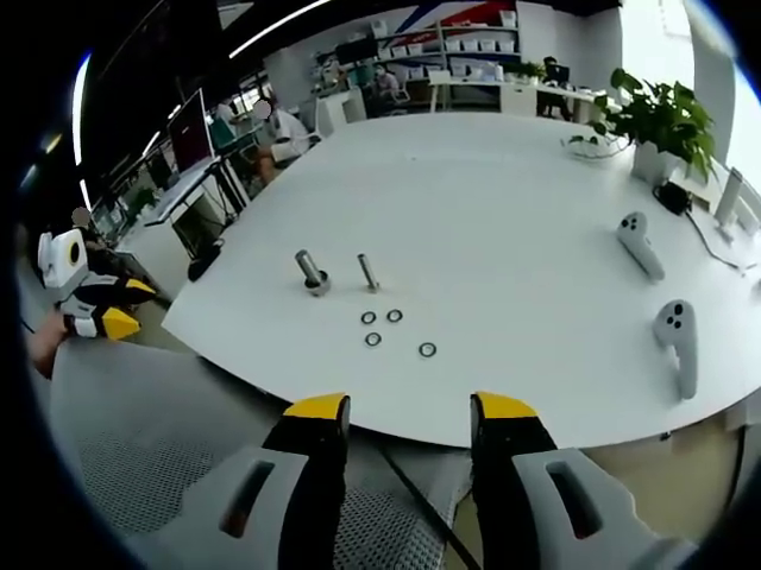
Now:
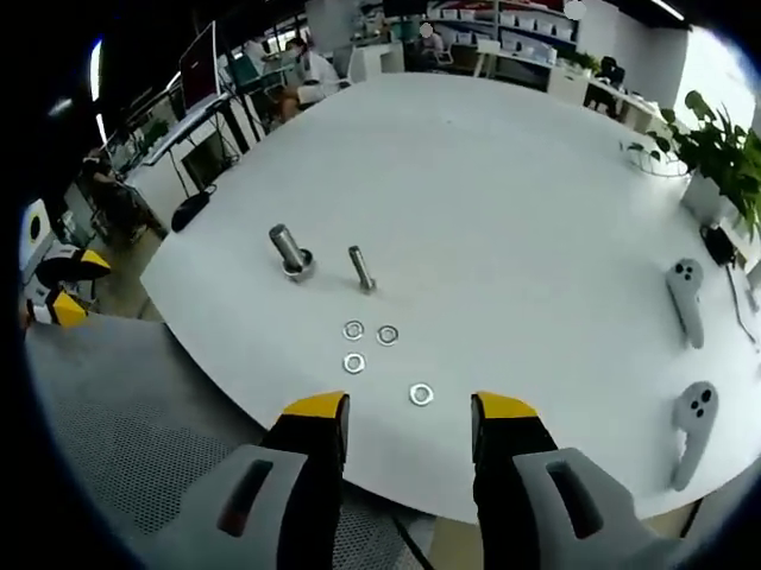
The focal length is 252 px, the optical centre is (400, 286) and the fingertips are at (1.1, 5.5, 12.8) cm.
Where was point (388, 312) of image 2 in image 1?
[393, 301]
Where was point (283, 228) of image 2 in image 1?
[305, 252]
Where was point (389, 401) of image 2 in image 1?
[403, 361]
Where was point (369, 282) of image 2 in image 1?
[374, 284]
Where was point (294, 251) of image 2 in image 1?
[314, 270]
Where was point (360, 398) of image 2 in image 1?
[380, 364]
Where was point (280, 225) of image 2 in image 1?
[302, 250]
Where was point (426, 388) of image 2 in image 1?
[431, 344]
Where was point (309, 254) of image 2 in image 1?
[325, 274]
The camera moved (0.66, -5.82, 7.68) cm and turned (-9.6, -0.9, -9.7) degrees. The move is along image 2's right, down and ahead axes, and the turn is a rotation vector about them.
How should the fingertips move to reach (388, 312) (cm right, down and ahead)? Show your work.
In image 1: (393, 301)
Lens distortion: small
Corrected for the turn = (393, 301) rotated by (9.6, 0.9, 9.7) degrees = (398, 258)
Shift in y = 258 - 312 = -54 px
Pixels from centre = 258 - 286 = -28 px
Depth = (focal length * move down - pixels from centre * move ahead) / shift = (252 * (-5.82) - (-28) * 7.68) / (-54) = (-1466.64 - (-215.04)) / (-54) = -1251.6 / (-54) = 23.2 cm
Right of the camera = (x - centre x) * depth / focal length = (388 - 400) * 23.2 / 252 = -1.1 cm
Down from the camera = (y - centre y) * depth / focal length = (312 - 286) * 23.2 / 252 = 2.4 cm
From the fingertips = (right, down, depth) - fingertips = (-1.1, 2.4, 23.2) - (1.1, 5.5, 12.8) = (-2.2, -3.1, 10.4) cm
Would the fingertips close on that exact spot? no
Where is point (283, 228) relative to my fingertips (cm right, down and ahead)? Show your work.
In image 1: (305, 252)
Lens distortion: small
Corrected for the turn = (305, 252) rotated by (9.6, 0.9, 9.7) degrees = (316, 192)
Shift in y = 192 - 228 = -36 px
Pixels from centre = 192 - 286 = -94 px
Depth = (focal length * move down - pixels from centre * move ahead) / shift = (252 * (-5.82) - (-94) * 7.68) / (-36) = (-1466.64 - (-721.92)) / (-36) = -744.72 / (-36) = 20.7 cm
Right of the camera ≈ -10.6 cm
Down from the camera ≈ -5.3 cm
From the fingertips = (right, down, depth) - fingertips = (-10.6, -5.3, 20.7) - (1.1, 5.5, 12.8) = (-11.7, -10.8, 7.9) cm
Would the fingertips close on that exact spot? no
